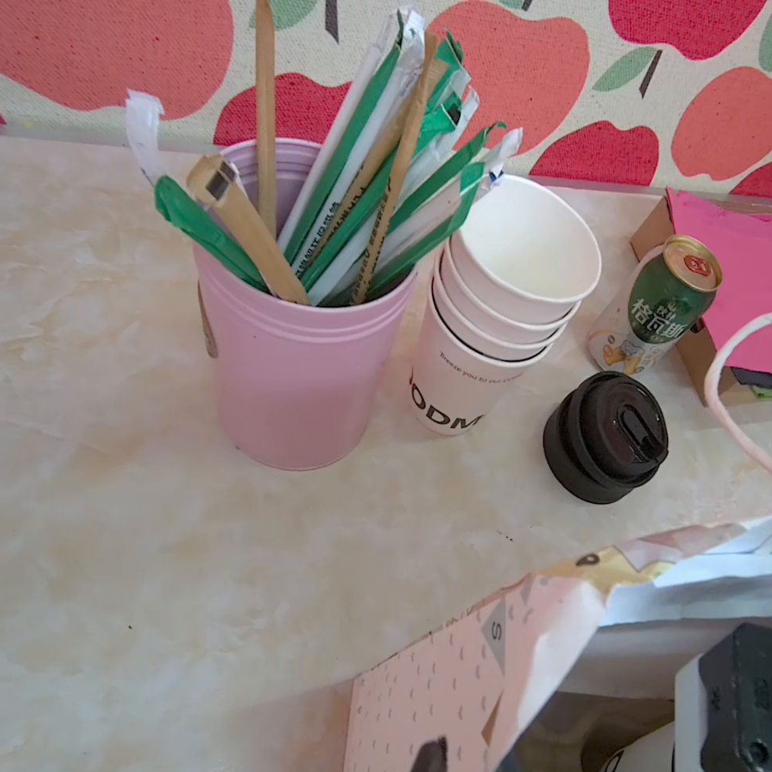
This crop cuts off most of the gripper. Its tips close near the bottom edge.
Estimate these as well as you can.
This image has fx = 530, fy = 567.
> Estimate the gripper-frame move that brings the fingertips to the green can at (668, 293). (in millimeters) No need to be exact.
165 right / 13 up / 363 forward
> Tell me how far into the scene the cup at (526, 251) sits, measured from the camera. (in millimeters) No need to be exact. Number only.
330
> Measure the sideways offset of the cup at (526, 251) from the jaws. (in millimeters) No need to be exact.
43 right
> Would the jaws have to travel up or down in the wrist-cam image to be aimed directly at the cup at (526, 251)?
up
